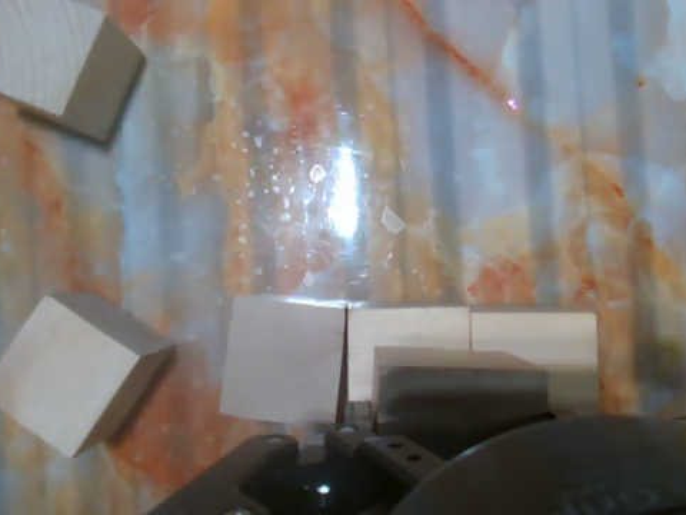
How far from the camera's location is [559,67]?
1.038ft

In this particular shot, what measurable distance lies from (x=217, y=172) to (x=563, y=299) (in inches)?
7.06

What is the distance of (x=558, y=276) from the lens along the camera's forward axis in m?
0.31

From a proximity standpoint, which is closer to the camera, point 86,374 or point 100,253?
point 86,374

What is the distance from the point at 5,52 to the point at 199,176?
9.7 cm

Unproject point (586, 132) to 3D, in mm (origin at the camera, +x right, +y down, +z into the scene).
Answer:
(118, -61, 315)

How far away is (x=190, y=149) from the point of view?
32.0 centimetres

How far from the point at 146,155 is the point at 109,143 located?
0.02 metres

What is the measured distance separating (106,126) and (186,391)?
0.13 metres

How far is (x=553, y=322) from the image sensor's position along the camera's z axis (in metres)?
0.26

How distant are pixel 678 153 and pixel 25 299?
32.5cm

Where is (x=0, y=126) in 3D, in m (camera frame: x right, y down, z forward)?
(-0.170, -0.065, 0.322)

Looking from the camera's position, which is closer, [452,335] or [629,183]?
[452,335]

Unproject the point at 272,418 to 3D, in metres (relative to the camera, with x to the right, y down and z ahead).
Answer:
(-0.029, 0.065, 0.262)

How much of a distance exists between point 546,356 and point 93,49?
22.8 centimetres

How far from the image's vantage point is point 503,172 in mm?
315

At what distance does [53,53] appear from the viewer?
27.3 cm

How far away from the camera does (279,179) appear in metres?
0.32

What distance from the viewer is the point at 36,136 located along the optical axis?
32.2 centimetres

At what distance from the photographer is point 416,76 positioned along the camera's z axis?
0.32m
